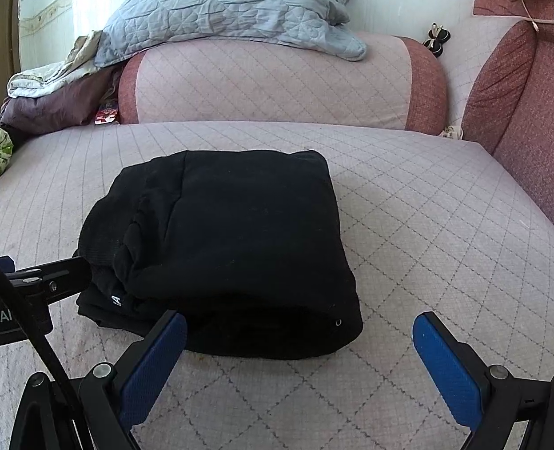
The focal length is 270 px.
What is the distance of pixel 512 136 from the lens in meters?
0.43

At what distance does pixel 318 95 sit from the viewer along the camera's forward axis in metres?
0.51

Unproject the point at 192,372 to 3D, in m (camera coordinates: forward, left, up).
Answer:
(0.144, 0.054, -0.089)

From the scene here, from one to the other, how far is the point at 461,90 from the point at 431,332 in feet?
2.03

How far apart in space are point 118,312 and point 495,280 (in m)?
0.31

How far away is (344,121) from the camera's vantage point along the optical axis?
1.745 ft

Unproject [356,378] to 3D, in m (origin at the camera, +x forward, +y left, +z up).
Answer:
(0.137, -0.046, -0.091)

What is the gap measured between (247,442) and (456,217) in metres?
0.30

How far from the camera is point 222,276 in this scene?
0.13m

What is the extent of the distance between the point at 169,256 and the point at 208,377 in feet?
0.25

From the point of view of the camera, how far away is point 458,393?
59 mm

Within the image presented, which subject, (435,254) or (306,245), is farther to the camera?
(435,254)

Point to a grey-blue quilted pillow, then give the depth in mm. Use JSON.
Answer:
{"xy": [233, 2], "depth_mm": 423}

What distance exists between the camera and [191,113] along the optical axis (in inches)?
22.41

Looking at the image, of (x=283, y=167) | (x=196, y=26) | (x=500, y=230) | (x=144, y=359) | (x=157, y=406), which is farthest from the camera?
(x=196, y=26)

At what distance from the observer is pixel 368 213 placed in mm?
266

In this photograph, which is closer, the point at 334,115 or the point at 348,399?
the point at 348,399

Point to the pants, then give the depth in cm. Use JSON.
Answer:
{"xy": [233, 247], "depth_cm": 14.9}

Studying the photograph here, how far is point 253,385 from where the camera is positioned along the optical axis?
0.14 metres

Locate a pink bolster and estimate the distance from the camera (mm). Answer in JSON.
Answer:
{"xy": [277, 82], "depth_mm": 510}
